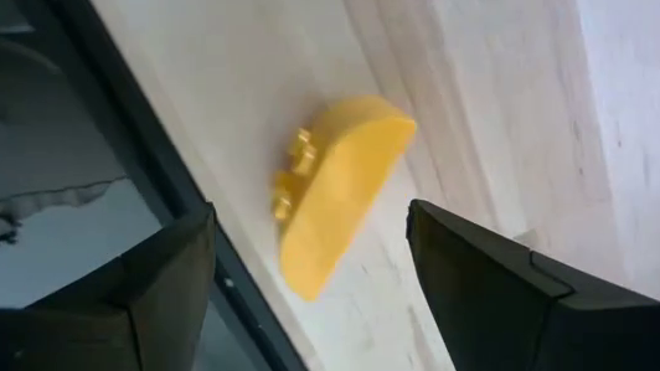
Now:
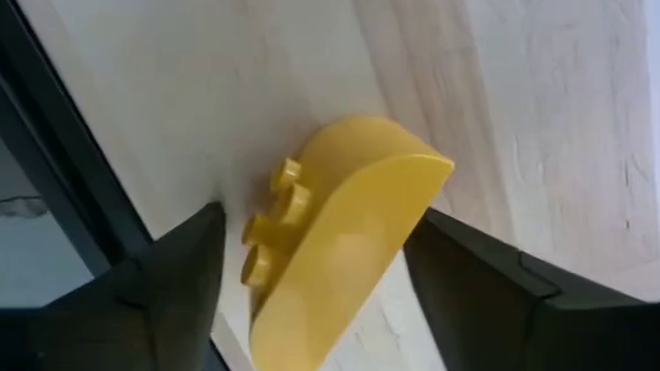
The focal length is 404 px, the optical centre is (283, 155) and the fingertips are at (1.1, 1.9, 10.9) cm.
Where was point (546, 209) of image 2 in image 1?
[511, 164]
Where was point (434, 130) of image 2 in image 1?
[416, 103]
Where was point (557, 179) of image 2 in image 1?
[519, 140]
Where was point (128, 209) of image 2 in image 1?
[184, 172]
